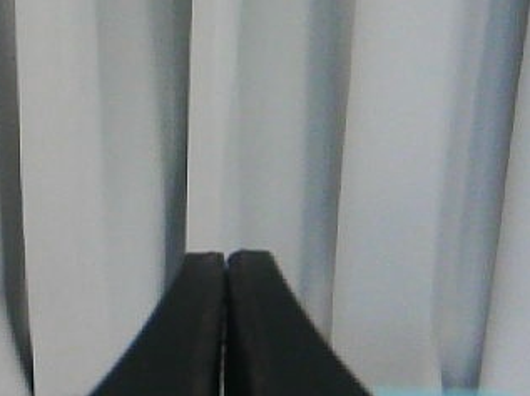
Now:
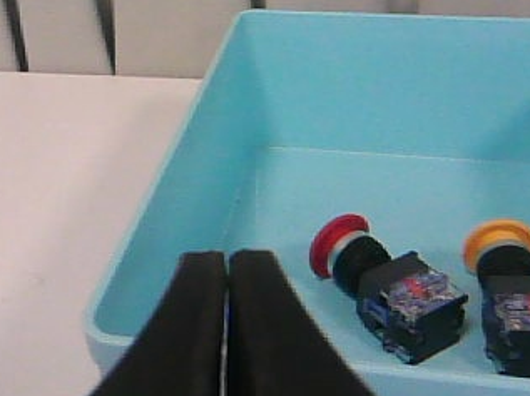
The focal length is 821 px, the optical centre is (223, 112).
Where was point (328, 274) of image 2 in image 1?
out of view
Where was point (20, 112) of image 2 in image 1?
out of view
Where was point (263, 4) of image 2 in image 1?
hidden
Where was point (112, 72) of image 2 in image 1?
out of view
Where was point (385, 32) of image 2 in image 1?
out of view
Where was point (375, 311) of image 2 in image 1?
out of view
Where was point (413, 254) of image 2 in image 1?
out of view
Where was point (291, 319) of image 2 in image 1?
on the gripper
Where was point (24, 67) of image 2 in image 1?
out of view
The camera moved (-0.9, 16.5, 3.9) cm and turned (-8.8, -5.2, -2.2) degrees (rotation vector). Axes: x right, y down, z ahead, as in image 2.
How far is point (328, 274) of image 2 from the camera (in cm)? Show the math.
Match in image 1: out of view, so can't triangulate
Depth by eye ≈ 44.3 cm
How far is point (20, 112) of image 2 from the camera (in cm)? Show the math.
Match in image 1: out of view, so can't triangulate
Depth by eye ≈ 64.7 cm
